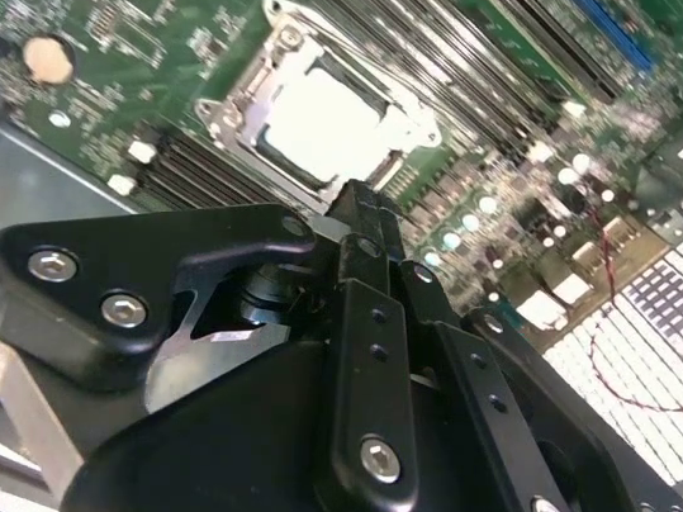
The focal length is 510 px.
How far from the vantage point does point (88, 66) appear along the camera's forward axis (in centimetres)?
22.1

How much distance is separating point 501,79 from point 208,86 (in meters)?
0.14

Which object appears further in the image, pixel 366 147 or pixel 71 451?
pixel 366 147

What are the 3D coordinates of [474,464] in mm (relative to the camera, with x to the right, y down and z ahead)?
(19, 30, 74)

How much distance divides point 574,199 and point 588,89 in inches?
2.20

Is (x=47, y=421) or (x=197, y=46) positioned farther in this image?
(x=197, y=46)

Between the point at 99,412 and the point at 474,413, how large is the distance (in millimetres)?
55

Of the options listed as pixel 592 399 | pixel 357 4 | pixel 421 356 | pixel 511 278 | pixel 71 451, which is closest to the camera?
pixel 71 451

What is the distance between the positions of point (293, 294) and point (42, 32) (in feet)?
0.62

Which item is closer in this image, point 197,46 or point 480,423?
point 480,423

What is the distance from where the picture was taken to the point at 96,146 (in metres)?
0.24

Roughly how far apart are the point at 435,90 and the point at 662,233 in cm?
13.2

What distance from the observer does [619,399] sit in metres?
0.22

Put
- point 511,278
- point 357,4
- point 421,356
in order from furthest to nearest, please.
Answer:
point 511,278
point 357,4
point 421,356

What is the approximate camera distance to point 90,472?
53mm

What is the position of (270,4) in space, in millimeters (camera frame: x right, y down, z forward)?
(-31, -109, 212)

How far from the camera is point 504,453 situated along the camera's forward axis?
73 millimetres

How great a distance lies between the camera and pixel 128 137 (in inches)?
9.39

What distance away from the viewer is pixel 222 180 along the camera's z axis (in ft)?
0.82

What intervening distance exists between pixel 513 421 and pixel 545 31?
19.3cm

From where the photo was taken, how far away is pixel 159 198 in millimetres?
254

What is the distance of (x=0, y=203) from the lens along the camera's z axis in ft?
0.67

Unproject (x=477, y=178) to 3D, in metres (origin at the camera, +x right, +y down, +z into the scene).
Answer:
(0.069, -0.040, 0.258)
